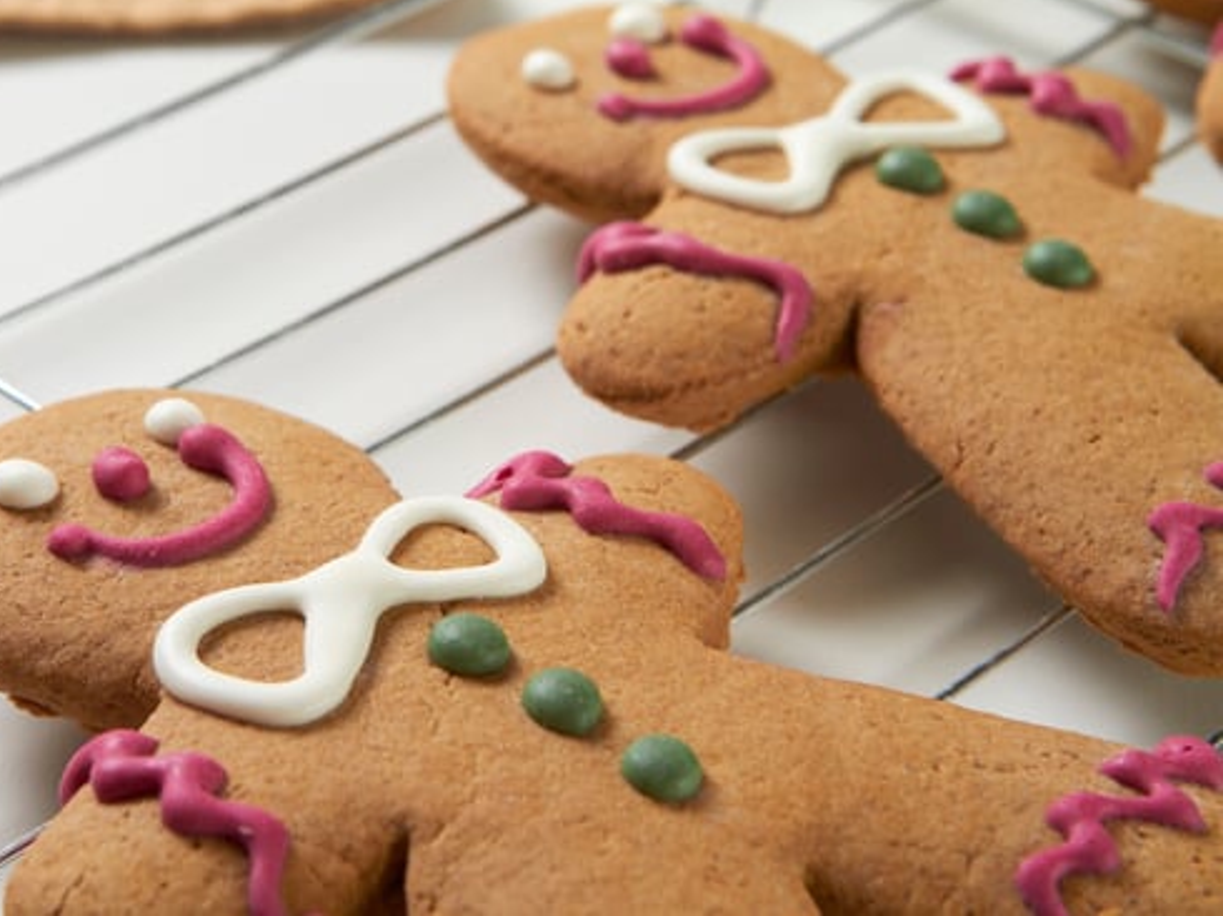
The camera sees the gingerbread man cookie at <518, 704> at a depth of 26.9 cm.
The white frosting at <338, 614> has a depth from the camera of 27.4 cm.
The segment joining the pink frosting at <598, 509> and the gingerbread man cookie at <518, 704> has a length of 2.4 cm.
